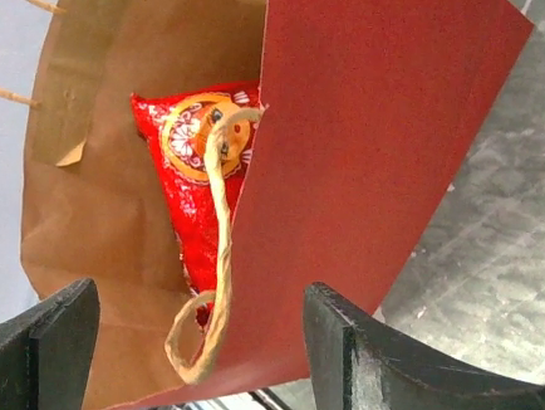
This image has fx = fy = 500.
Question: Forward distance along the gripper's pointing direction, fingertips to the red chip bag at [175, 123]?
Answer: About 211 mm.

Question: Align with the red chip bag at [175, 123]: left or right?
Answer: Left.

